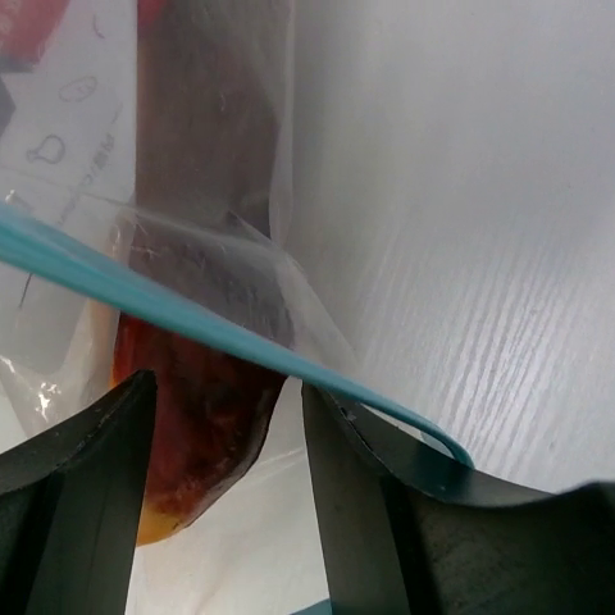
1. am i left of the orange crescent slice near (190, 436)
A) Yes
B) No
B) No
